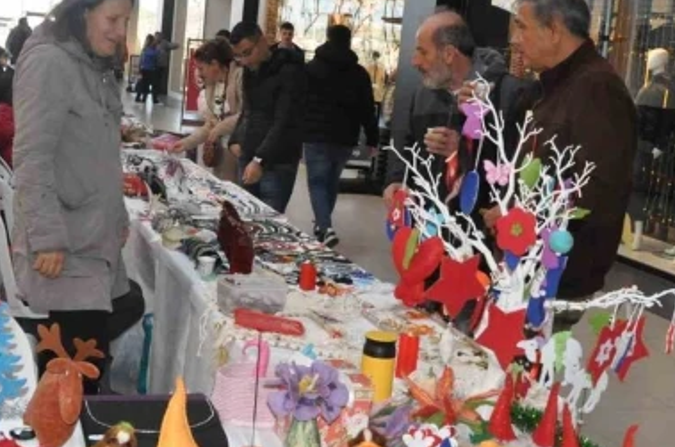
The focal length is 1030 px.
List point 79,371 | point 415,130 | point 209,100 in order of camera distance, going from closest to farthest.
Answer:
point 79,371, point 415,130, point 209,100

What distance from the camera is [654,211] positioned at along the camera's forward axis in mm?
7423

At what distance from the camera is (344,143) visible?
280 inches

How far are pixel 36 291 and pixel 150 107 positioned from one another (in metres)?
17.6

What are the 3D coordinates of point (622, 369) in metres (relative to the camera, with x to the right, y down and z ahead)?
(0.59, 0.30, 2.17)

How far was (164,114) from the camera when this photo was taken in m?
19.3

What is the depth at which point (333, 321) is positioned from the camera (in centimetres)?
295

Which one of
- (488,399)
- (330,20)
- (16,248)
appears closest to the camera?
(488,399)

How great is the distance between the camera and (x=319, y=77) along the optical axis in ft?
23.0

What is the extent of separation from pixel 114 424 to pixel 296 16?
509 inches

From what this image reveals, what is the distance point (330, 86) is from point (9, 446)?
17.5ft

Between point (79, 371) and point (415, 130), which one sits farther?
point (415, 130)

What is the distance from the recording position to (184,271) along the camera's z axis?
136 inches

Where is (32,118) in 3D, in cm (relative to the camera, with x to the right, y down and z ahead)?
(-80, -28, 267)

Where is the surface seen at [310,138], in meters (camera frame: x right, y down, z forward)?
(-0.18, -0.58, 6.97)

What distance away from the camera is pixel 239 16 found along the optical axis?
15843 mm

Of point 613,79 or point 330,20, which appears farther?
point 330,20

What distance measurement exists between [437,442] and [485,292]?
2.14 ft

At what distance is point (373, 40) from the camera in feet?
40.8

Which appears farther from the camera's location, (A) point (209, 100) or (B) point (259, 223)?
(A) point (209, 100)

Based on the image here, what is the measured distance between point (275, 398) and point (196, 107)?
50.1ft

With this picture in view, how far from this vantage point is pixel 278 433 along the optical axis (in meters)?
2.05

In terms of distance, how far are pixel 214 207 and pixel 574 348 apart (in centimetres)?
271
